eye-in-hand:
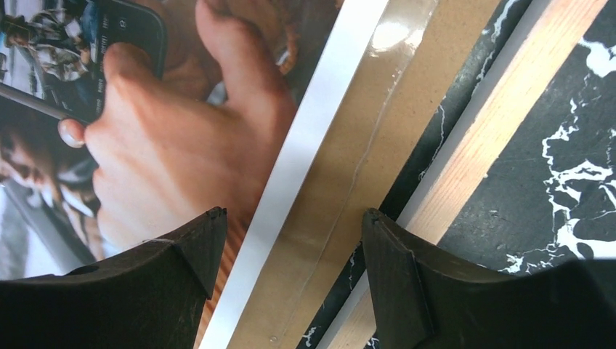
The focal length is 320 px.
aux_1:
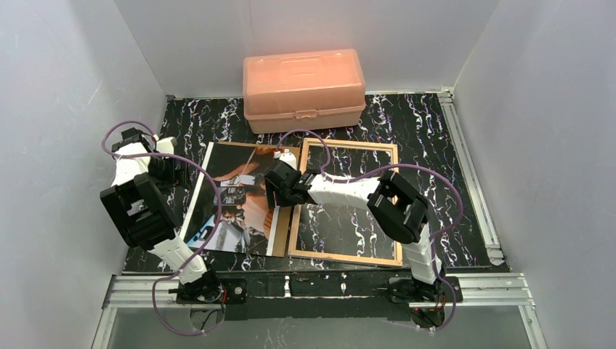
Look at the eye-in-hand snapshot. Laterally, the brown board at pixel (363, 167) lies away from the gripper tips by 3.3 centimeters right.
